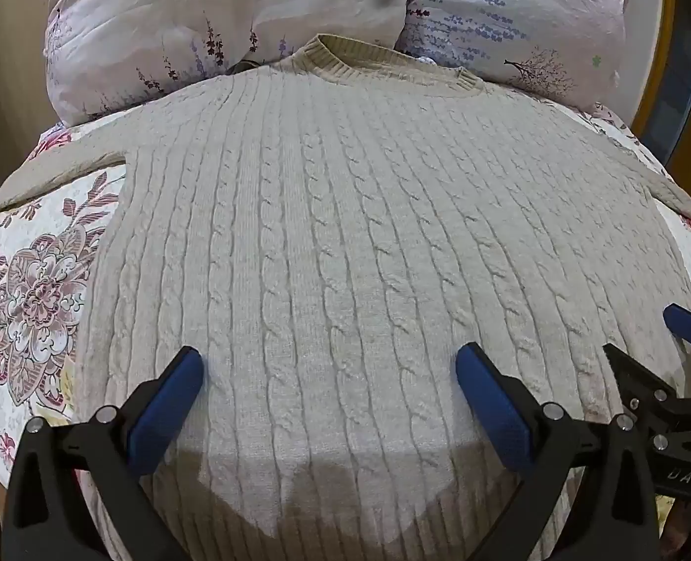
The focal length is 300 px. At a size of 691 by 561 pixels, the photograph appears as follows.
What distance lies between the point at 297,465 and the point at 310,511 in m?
0.018

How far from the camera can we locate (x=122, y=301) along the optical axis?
11.2 cm

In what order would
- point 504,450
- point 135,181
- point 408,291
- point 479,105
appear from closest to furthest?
point 504,450, point 408,291, point 135,181, point 479,105

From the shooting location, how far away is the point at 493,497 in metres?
0.079

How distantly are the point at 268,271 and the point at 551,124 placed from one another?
369 mm

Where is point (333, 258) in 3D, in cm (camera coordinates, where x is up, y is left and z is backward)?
(1.0, 0.5, -13.6)

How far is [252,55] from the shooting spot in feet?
0.922

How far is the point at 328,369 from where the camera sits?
10.7cm

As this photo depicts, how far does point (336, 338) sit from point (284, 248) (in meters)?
0.051

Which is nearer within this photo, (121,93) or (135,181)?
(135,181)

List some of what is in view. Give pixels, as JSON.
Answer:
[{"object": "cream cable-knit wool sweater", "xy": [332, 240]}, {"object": "white flower-print quilt", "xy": [31, 289]}]

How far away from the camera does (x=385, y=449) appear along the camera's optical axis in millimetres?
91

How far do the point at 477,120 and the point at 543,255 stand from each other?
0.176 m

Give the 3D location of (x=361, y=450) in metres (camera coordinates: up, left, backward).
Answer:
(-0.057, -0.006, -0.091)

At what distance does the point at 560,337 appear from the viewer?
0.114m

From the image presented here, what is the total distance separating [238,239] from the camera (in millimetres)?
139

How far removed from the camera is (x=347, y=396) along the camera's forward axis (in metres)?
0.102

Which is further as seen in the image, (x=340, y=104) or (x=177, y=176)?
(x=340, y=104)
